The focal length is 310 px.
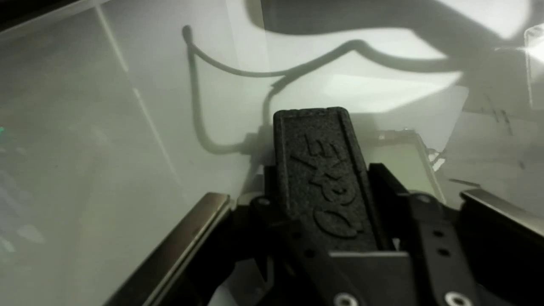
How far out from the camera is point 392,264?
0.305ft

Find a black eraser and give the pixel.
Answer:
(318, 166)
